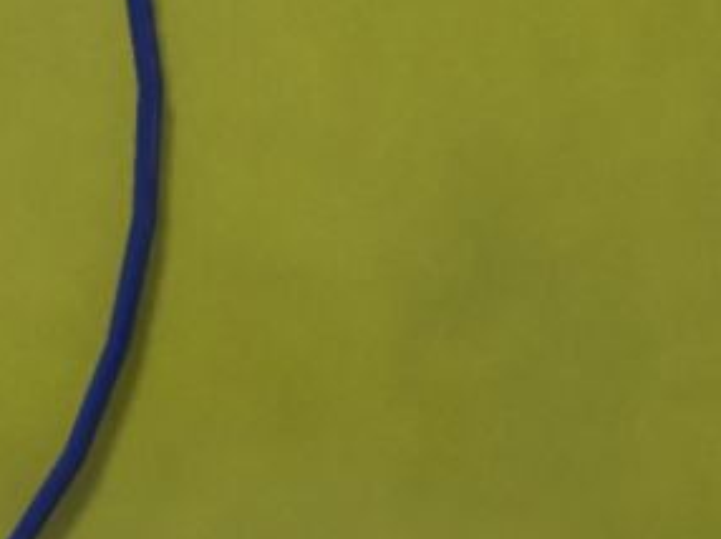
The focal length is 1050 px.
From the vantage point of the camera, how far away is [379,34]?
160 millimetres

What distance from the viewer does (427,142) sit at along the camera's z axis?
6.40 inches

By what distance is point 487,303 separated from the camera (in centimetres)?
16.7

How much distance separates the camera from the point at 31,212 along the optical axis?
0.153 m

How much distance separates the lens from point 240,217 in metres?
0.159

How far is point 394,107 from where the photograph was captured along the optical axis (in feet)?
0.529

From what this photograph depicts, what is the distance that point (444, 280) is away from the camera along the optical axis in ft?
0.542
